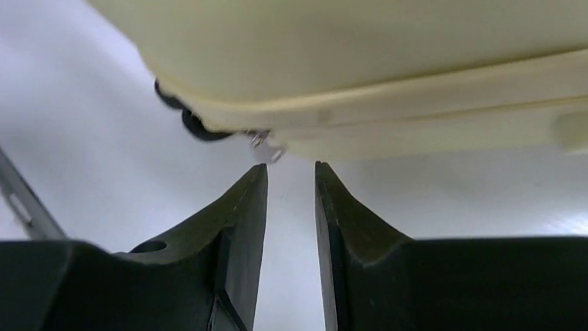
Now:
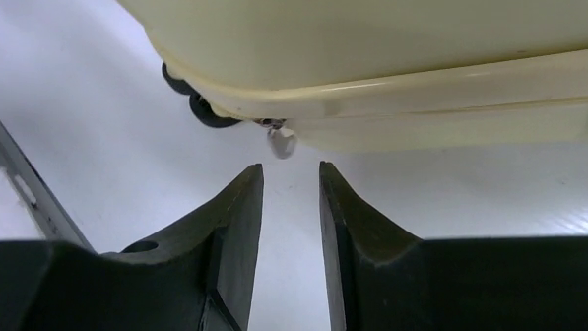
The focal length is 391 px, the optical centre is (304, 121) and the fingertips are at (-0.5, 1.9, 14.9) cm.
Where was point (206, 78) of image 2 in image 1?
[197, 93]
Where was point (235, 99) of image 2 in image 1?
[226, 112]
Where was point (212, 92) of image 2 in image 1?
[203, 106]
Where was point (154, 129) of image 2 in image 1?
[147, 144]
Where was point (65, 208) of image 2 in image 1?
[61, 225]
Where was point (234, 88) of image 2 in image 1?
[225, 102]
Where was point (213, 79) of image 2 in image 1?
[204, 94]
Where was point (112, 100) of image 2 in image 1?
[106, 117]
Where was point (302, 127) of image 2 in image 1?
[290, 137]
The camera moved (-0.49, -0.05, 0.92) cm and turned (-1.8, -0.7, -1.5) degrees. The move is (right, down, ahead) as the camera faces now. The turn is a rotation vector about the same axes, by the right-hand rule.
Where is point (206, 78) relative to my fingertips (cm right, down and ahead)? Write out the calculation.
Same point in image 1: (197, 93)
Lens distortion: small
Without the rotation = (197, 93) rotated by (1.8, 0.7, 1.5) degrees = (203, 78)
Shift in x = 203 - 206 = -3 px, too small to triangulate
Depth by eye ≈ 13.6 cm
Right of the camera = (x - centre x) · depth / focal length = (206 - 304) · 13.6 / 391 = -3.4 cm
Down from the camera = (y - centre y) · depth / focal length = (78 - 121) · 13.6 / 391 = -1.5 cm
From the fingertips = (right, down, depth) - fingertips = (-3.4, -1.5, 13.6) - (-0.5, 1.9, 14.9) = (-2.9, -3.4, -1.3) cm
Between the fingers? no
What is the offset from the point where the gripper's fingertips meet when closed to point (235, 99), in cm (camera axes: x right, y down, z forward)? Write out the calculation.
Same point in image 1: (226, 112)
Lens distortion: small
Without the rotation = (226, 112) rotated by (1.8, 0.7, 1.5) degrees = (231, 98)
Shift in x = 231 - 235 = -4 px, too small to triangulate
Depth by eye ≈ 13.4 cm
Right of the camera = (x - centre x) · depth / focal length = (235 - 304) · 13.4 / 391 = -2.4 cm
Down from the camera = (y - centre y) · depth / focal length = (99 - 121) · 13.4 / 391 = -0.8 cm
From the fingertips = (right, down, depth) - fingertips = (-2.4, -0.8, 13.4) - (-0.5, 1.9, 14.9) = (-1.9, -2.7, -1.5) cm
Between the fingers? no
